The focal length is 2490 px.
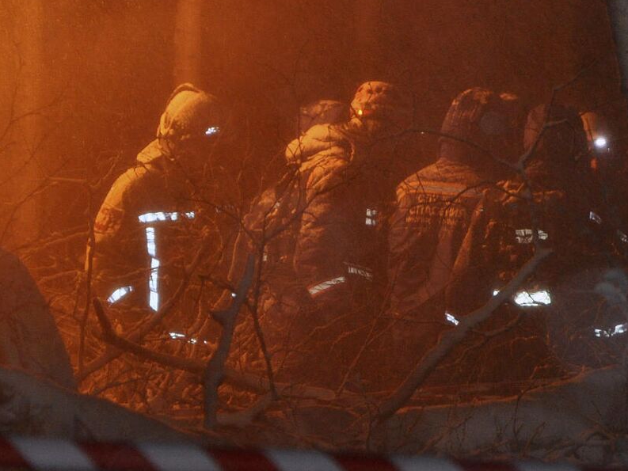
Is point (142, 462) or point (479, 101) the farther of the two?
point (479, 101)

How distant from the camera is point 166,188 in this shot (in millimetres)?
14567

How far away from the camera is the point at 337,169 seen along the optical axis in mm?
13461

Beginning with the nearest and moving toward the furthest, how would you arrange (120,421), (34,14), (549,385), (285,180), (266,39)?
(120,421)
(549,385)
(285,180)
(34,14)
(266,39)

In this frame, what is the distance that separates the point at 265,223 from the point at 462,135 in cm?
618

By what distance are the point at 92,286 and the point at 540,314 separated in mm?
2923

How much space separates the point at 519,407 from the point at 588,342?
4.06 metres

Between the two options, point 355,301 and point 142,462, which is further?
point 355,301

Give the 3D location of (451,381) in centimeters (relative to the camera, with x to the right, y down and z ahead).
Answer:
(77, 83, 1405)

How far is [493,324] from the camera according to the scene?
14.6 m

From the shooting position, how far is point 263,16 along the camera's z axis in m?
28.7

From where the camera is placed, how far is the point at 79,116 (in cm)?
2473

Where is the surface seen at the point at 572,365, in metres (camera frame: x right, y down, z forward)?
(1.40, 0.70, 13.41)

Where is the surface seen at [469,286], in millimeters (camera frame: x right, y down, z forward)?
(893, 296, 14317)

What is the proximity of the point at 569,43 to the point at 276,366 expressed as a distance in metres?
16.3

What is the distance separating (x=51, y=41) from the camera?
81.1 feet

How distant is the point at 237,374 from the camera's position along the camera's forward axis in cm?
946

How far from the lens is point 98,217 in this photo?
15.0m

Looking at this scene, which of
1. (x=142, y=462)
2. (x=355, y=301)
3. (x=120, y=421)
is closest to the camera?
(x=142, y=462)

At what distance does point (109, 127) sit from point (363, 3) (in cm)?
451

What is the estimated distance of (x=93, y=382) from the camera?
11287mm

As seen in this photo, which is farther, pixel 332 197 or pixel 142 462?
pixel 332 197

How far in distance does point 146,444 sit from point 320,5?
2398 cm
